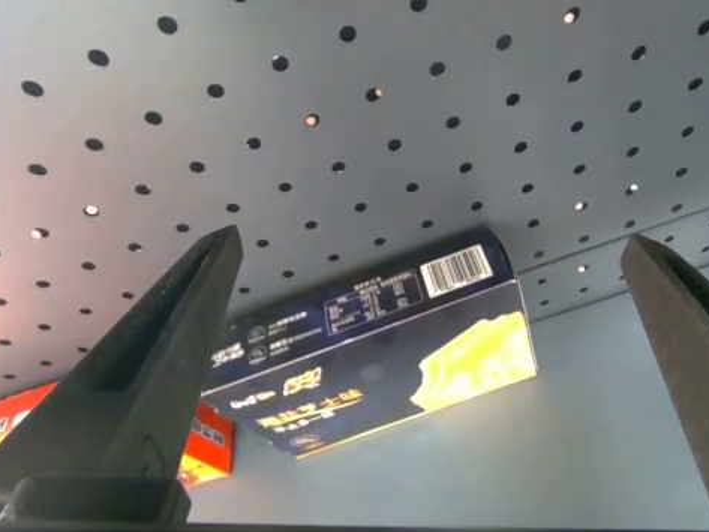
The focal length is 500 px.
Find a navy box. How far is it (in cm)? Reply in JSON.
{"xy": [400, 339], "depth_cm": 23.3}
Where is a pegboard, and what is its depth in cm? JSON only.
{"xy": [354, 126], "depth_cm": 19.6}
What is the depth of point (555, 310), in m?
0.31
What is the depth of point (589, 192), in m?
0.24
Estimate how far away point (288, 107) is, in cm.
18.4
